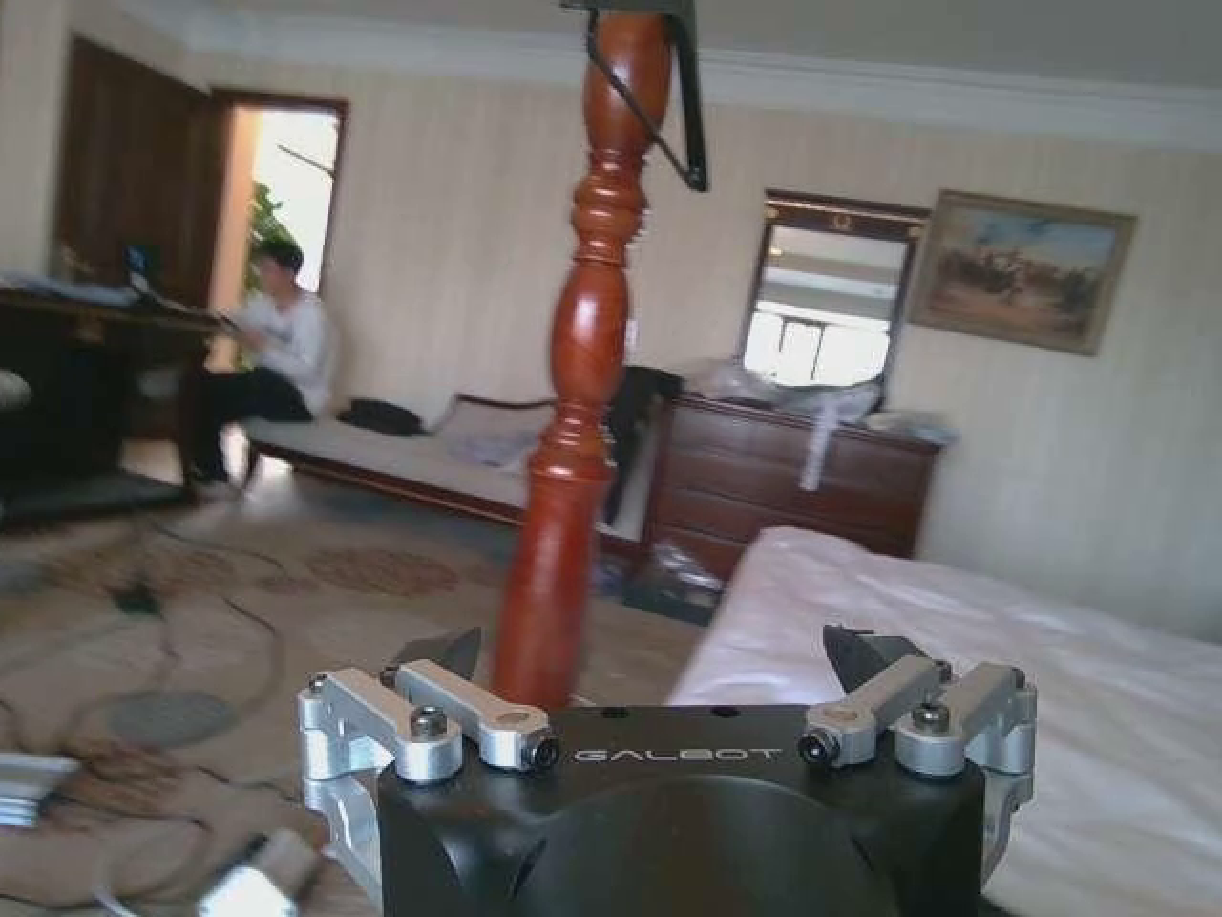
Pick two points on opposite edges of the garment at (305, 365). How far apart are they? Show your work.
Real size ≈ 55.5 cm
Edges: (271, 298), (325, 403)
Size in the image = √((325 − 271)² + (403 − 298)²) = 118 px
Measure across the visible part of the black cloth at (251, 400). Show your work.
Real size ≈ 46.5 cm
Edges: (195, 437), (284, 379)
Size in the image = √((284 − 195)² + (437 − 379)²) = 106 px
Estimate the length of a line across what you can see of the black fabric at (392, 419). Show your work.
Real size ≈ 38.9 cm
Edges: (348, 408), (420, 426)
Size in the image = √((420 − 348)² + (426 − 408)²) = 74 px
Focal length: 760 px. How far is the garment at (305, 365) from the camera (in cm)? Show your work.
Depth = focal length × real size ÷ size in the image = 760 × 55.5 ÷ 118 = 357.5 cm
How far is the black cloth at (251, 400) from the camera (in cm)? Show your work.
Depth = focal length × real size ÷ size in the image = 760 × 46.5 ÷ 106 = 333.4 cm
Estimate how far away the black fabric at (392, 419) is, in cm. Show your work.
Depth = focal length × real size ÷ size in the image = 760 × 38.9 ÷ 74 = 399.5 cm
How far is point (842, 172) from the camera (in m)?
3.546
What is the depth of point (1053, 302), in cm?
335.2
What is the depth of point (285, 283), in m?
3.513
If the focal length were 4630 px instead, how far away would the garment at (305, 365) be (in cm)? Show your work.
Depth = focal length × real size ÷ size in the image = 4630 × 55.5 ÷ 118 = 2177.7 cm
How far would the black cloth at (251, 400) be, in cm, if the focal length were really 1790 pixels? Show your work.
Depth = focal length × real size ÷ size in the image = 1790 × 46.5 ÷ 106 = 785.2 cm
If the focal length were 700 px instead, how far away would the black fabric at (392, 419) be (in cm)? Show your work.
Depth = focal length × real size ÷ size in the image = 700 × 38.9 ÷ 74 = 368.0 cm
